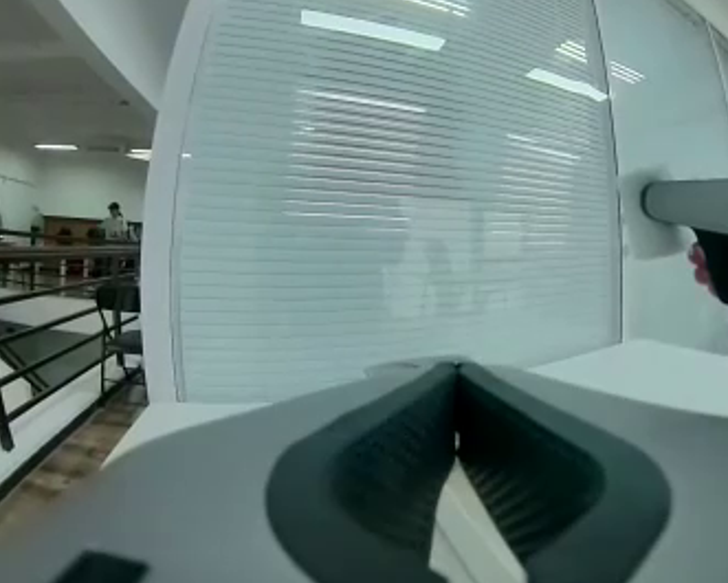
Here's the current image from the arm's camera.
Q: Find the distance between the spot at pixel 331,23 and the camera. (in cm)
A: About 53.9 centimetres.
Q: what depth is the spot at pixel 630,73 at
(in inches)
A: About 26.5 inches from the camera.
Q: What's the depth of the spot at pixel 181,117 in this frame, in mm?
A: About 529 millimetres.
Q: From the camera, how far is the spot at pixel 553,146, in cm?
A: The spot at pixel 553,146 sits about 65.6 centimetres away.
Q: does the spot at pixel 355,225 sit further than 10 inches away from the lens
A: yes
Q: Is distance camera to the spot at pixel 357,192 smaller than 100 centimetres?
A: yes
